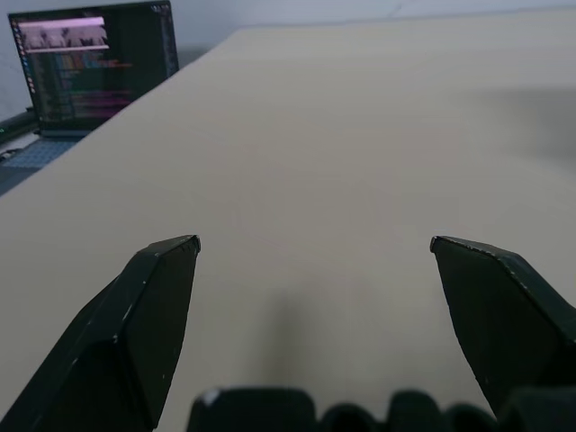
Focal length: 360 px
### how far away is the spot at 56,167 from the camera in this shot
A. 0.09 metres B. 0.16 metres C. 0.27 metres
C.

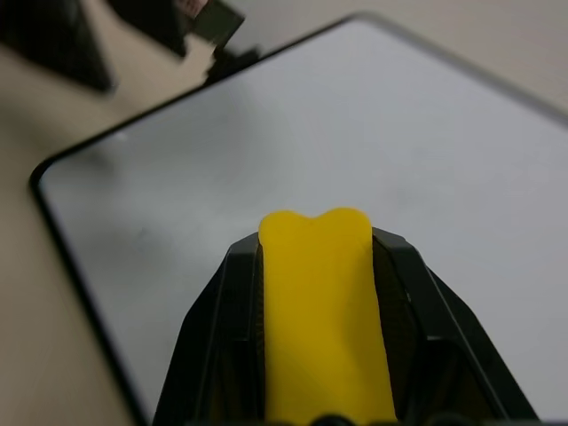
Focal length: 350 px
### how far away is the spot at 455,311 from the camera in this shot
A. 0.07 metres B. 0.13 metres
A.

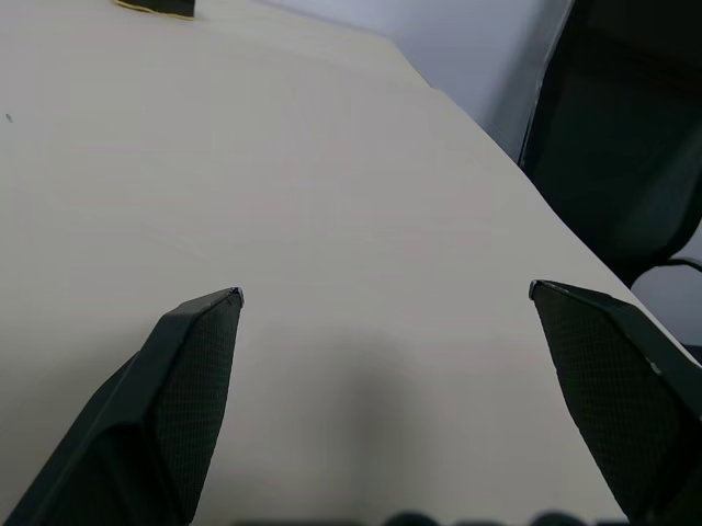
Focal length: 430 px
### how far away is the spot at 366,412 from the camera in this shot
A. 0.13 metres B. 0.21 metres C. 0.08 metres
A.

